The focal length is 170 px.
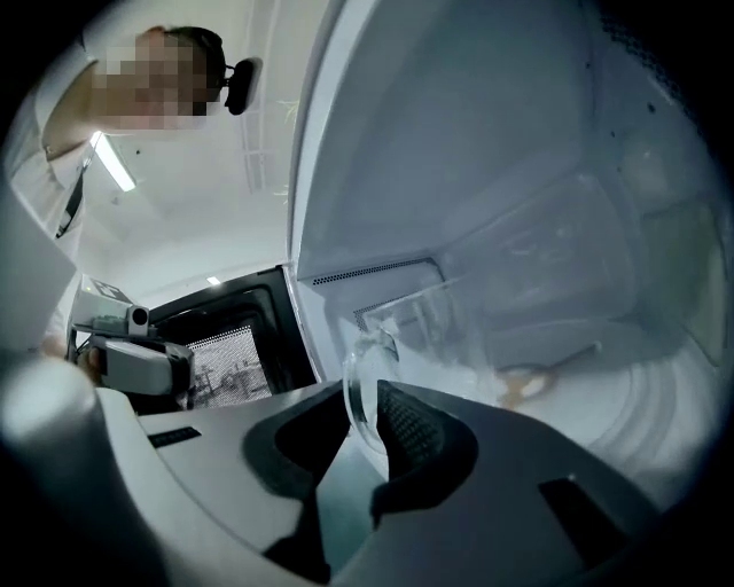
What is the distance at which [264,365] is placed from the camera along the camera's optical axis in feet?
0.64

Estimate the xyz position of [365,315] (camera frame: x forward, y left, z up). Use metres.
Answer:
(0.241, 0.001, -0.033)

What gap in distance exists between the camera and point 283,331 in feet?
0.66

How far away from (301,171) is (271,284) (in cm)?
15.4

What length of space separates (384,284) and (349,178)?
0.19 m

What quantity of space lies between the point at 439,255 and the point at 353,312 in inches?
7.85

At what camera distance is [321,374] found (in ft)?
0.66

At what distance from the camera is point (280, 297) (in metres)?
0.20

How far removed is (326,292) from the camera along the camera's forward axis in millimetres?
217

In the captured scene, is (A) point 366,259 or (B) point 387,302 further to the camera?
(B) point 387,302

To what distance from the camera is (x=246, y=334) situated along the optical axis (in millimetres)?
192

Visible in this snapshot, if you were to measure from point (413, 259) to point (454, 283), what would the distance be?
10.0 centimetres

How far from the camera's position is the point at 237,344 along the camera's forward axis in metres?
0.19

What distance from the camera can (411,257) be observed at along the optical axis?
283 millimetres

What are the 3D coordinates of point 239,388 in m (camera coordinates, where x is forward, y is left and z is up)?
(0.182, 0.168, -0.127)

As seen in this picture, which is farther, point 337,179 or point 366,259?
point 366,259

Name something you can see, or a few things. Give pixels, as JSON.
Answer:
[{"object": "clear glass cup", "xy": [459, 331]}]
